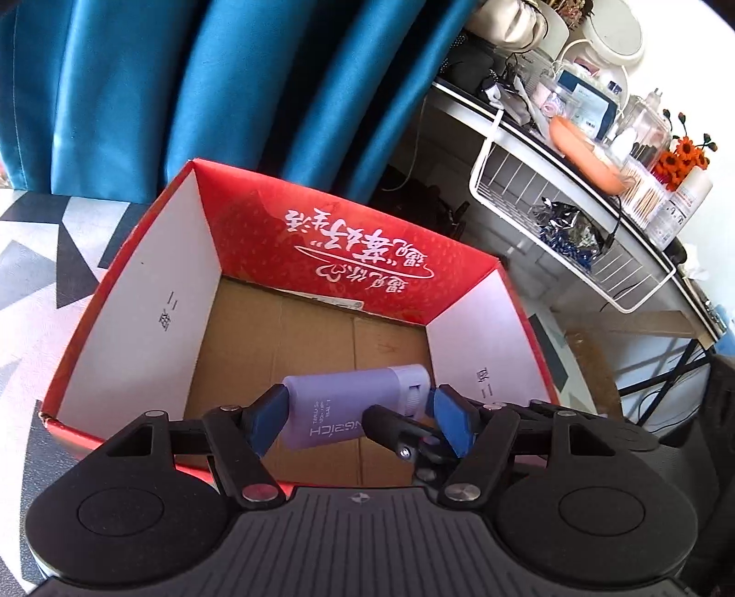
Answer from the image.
| camera depth of the spot at (x=400, y=355) | 13 inches |
| camera depth of the spot at (x=257, y=81) | 9 inches |
| the spot at (x=130, y=357)-the spot at (x=409, y=38) closer to camera | the spot at (x=130, y=357) |
| depth of the spot at (x=111, y=194) | 12 inches |
| nearest pick (the spot at (x=262, y=372), the spot at (x=355, y=281)) | the spot at (x=262, y=372) |
